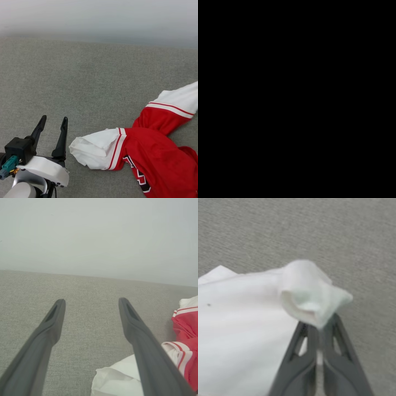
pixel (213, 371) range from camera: 11.3 cm
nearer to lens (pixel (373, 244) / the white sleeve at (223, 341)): the white sleeve at (223, 341)
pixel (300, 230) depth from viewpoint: 24.7 cm
